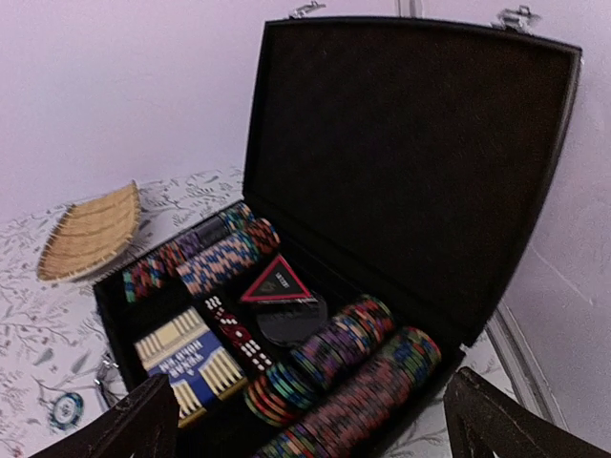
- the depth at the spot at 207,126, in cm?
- Close to 49 cm.
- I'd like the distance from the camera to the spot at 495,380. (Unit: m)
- Maybe 0.20 m.
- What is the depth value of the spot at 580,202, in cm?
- Roughly 17 cm from the viewpoint.
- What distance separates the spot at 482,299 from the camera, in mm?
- 193 mm, roughly.
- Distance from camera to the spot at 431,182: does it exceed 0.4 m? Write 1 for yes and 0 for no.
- 0
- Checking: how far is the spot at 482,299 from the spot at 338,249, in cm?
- It comes to 13 cm.
